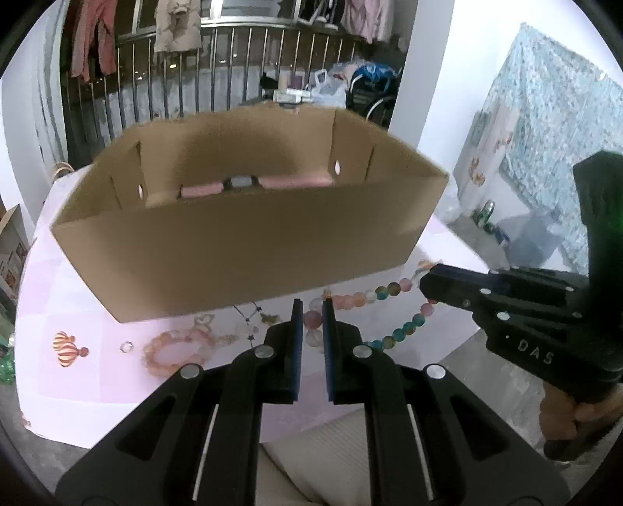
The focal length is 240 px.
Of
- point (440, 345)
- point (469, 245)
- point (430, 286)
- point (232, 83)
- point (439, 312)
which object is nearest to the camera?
point (430, 286)

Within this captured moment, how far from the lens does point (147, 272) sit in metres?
0.127

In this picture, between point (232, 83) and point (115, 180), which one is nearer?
point (115, 180)

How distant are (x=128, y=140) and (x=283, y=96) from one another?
3.538 feet

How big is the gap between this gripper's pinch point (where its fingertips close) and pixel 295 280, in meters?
0.059

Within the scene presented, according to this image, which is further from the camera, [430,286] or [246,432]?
[430,286]

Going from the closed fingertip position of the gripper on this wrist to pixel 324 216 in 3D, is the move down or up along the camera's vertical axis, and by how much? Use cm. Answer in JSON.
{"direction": "up", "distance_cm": 5.5}

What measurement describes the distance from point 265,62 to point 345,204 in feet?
7.383

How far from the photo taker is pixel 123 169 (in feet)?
0.655

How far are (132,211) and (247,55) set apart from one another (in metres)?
2.255

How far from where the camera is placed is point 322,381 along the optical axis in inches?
5.87

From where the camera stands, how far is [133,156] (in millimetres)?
222

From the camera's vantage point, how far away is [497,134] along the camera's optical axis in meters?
0.934

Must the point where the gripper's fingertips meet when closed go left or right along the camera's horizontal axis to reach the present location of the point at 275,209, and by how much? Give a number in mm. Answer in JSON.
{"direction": "left", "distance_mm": 20}

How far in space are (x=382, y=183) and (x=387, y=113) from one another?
5.624 feet

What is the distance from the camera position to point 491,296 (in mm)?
91

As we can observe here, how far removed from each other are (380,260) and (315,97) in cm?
115.8

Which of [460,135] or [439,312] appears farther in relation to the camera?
[460,135]

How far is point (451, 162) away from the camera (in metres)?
1.304

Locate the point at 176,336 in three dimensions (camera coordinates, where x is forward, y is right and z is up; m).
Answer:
(0.154, -0.105, -0.068)

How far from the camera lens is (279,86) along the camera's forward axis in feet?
3.765

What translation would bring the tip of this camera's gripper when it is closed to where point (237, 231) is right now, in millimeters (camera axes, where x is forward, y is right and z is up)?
(2, -43, 44)

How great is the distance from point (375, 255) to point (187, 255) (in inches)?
5.93

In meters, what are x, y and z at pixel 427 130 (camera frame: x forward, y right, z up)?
(1.079, 0.618, 0.635)

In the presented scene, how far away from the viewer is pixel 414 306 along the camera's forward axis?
20.2cm

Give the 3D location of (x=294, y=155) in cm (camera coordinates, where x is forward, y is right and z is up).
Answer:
(32.8, -2.6, 13.4)

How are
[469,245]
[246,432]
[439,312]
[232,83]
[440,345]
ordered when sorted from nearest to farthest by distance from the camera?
1. [246,432]
2. [440,345]
3. [439,312]
4. [469,245]
5. [232,83]
